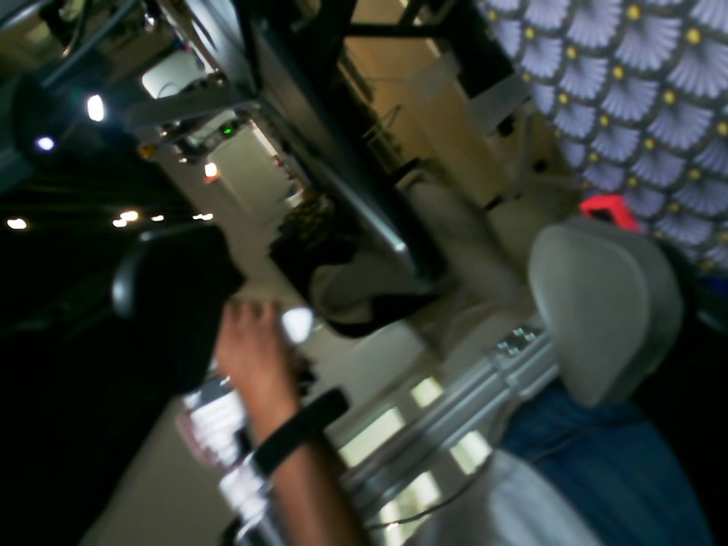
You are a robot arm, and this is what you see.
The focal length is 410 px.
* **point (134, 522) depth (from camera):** 2.7 meters
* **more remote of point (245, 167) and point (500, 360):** point (245, 167)
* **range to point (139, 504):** 2.7 meters
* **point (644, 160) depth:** 0.2 meters
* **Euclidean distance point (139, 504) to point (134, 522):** 0.1 meters
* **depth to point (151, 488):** 2.7 meters
